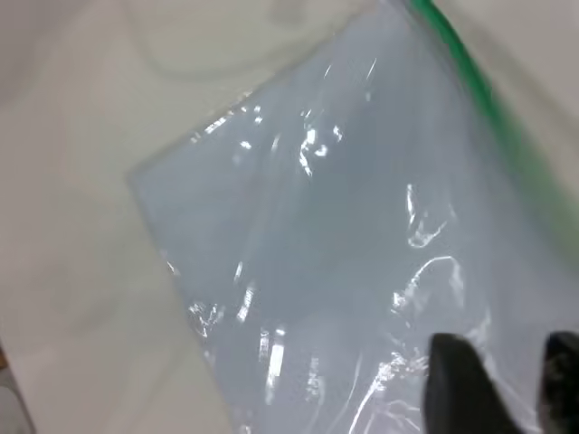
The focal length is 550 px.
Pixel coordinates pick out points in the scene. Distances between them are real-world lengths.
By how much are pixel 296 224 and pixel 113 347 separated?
152mm

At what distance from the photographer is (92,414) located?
0.37 metres

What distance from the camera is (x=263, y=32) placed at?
15.37 inches

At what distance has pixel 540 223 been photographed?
0.30 meters

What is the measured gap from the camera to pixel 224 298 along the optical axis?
353mm

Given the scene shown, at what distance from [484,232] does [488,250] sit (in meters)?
0.01

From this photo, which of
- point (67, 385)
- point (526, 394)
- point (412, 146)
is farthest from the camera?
point (67, 385)

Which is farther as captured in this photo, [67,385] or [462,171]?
[67,385]

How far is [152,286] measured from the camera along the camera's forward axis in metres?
0.38

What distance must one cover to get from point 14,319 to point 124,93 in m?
0.19

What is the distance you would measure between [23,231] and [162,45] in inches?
6.99

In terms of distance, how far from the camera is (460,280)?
0.30m

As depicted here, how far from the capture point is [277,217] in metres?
0.35

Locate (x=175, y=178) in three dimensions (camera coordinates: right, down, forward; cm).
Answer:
(-7.7, -3.0, 38.8)

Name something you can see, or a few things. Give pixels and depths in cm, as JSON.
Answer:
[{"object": "bag", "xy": [344, 225], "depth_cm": 33.6}]

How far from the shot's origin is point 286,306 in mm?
338

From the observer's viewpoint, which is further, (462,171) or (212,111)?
(212,111)

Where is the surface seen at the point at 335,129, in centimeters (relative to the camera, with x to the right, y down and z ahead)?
(3.2, -5.9, 35.2)
